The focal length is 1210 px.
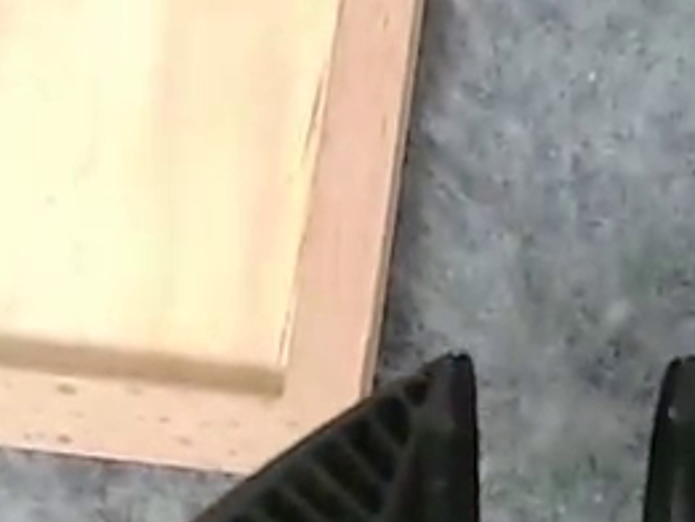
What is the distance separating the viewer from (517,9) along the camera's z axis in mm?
164

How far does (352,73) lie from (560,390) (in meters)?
0.051

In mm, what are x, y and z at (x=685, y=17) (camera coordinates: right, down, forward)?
(46, -34, 161)

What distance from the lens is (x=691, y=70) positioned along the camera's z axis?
16.1cm

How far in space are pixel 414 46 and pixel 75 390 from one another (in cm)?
6.1

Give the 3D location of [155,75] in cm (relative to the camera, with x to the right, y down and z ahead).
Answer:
(-2.6, -2.5, 16.8)

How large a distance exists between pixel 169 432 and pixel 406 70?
0.055 meters

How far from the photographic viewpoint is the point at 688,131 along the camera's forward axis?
6.33 inches

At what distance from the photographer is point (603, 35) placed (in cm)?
16.3

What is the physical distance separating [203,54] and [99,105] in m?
0.015

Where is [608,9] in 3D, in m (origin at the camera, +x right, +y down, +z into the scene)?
(0.036, -0.035, 0.163)

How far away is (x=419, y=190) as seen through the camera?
16.5 centimetres

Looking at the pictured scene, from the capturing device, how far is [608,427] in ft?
0.528

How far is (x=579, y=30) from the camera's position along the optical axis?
0.163 meters

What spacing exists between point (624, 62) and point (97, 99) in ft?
0.235

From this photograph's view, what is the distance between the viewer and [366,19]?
0.516 ft

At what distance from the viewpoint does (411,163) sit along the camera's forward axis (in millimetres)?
165
